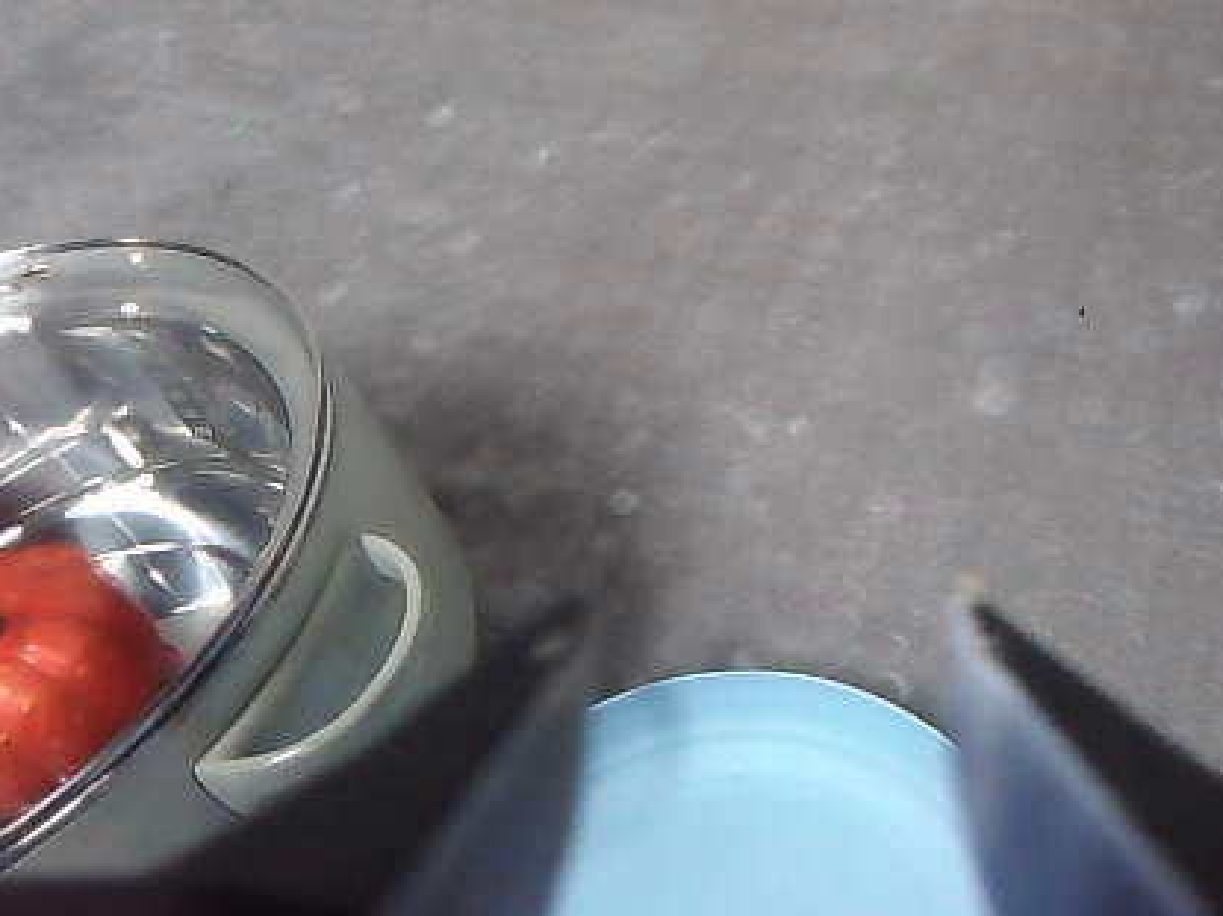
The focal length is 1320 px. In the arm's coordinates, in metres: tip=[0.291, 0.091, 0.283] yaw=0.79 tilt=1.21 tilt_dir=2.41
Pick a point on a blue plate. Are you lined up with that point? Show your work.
Blue plate: at (770, 826)
Spot straight below the gripper: below the image
Offset right in the image ≈ -0.034 m
Offset up in the image ≈ 0.124 m
Image right, in the arm's axes = (cos(yaw), sin(yaw)) = (cos(0.79), sin(0.79)) = (0.704, 0.710)
Image up, in the arm's axes = (-sin(yaw), cos(yaw)) = (-0.710, 0.704)
Move = offset right × image right + offset up × image up = -0.034 × (0.704, 0.710) + 0.124 × (-0.710, 0.704) = (-0.112, 0.063) m
Target = tip + move = (0.291, 0.091) + (-0.112, 0.063) = (0.179, 0.154) m
Distance to move = √((-0.112)² + 0.063²) = 0.129 m
Lined up (within 0.02 m)? 0.129 ≥ 0.02, so no
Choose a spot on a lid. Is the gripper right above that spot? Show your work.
Lid: at (63, 437)
Spot straight below the gripper: below the image
Offset right in the image ≈ -0.263 m
Offset up in the image ≈ 0.235 m
Image right, in the arm's axes = (cos(yaw), sin(yaw)) = (cos(0.79), sin(0.79)) = (0.704, 0.710)
Image up, in the arm's axes = (-sin(yaw), cos(yaw)) = (-0.710, 0.704)
Move = offset right × image right + offset up × image up = -0.263 × (0.704, 0.710) + 0.235 × (-0.710, 0.704) = (-0.352, -0.021) m
Target = tip + move = (0.291, 0.091) + (-0.352, -0.021) = (-0.061, 0.070) m
Distance to move = √((-0.352)² + (-0.021)²) = 0.353 m
Lined up (within 0.02 m)? 0.353 ≥ 0.02, so no
